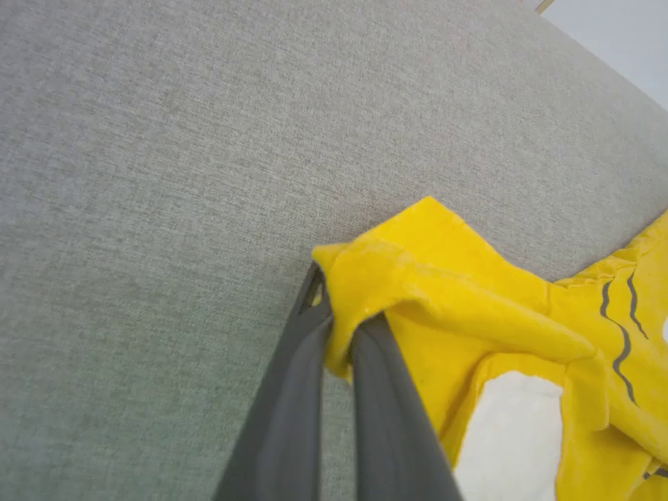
In this image, the depth of pixel (235, 307) is roughly 12 cm.
Depth comparison of pixel (571, 87) and pixel (291, 252): the farther is pixel (571, 87).
As for pixel (416, 147) and pixel (16, 234), the farther away is pixel (416, 147).
From where the picture was taken, pixel (284, 299) is about 13 cm away.
From where the picture was taken, pixel (150, 218) is about 12 cm away.
